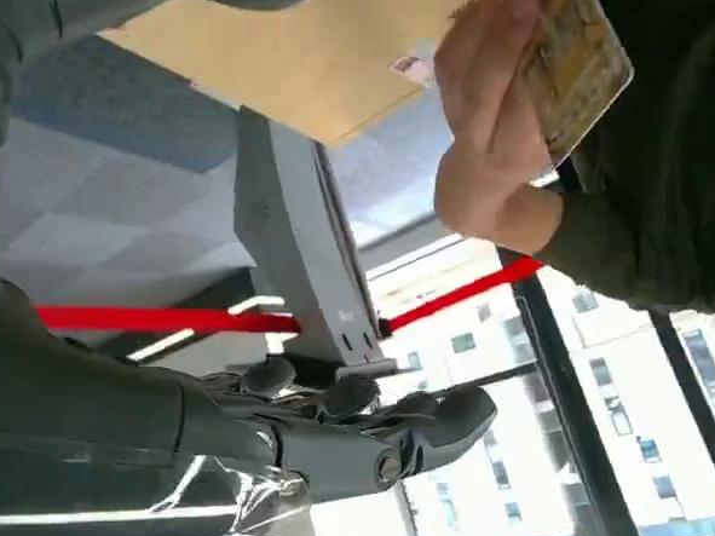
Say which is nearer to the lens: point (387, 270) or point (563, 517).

point (563, 517)

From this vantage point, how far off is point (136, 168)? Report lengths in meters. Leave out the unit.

1.94

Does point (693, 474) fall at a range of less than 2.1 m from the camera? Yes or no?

no

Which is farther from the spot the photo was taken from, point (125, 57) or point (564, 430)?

point (564, 430)

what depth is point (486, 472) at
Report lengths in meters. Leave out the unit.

3.38

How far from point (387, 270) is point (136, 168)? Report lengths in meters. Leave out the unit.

2.08

